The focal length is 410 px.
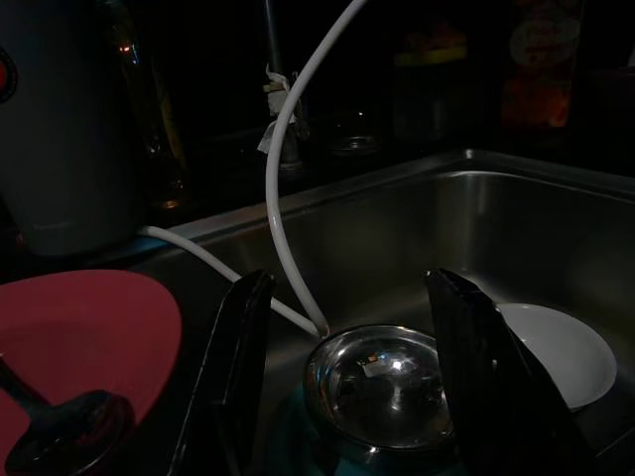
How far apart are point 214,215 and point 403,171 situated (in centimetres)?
24.3

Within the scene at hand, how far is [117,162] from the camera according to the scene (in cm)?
35.7

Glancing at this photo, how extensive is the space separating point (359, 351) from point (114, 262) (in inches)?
9.99

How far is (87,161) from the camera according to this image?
1.093ft

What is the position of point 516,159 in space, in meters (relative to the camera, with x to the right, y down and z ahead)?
(0.250, -0.094, 0.513)

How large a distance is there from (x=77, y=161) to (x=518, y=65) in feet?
1.714

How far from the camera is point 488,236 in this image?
1.741 ft

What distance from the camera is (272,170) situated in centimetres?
33.7

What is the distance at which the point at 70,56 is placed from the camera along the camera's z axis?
31.0 cm

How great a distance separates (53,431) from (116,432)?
32 millimetres

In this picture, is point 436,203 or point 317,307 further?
point 436,203

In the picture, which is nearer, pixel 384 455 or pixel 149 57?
pixel 384 455

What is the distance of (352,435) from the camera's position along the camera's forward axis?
34.2cm

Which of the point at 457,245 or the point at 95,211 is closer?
the point at 95,211

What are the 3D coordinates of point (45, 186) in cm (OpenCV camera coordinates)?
(-21.9, -3.7, 32.3)

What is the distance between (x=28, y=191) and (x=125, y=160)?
7.9 centimetres

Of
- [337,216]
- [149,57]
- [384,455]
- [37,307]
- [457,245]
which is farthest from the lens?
[457,245]

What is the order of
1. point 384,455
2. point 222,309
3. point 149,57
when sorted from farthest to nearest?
point 149,57
point 384,455
point 222,309

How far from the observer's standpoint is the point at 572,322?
44.8cm

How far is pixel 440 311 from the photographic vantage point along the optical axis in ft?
0.325

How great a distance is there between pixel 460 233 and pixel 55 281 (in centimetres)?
45.5

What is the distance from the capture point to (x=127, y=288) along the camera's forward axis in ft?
0.805

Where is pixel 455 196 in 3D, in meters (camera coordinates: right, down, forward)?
(0.179, -0.048, 0.532)
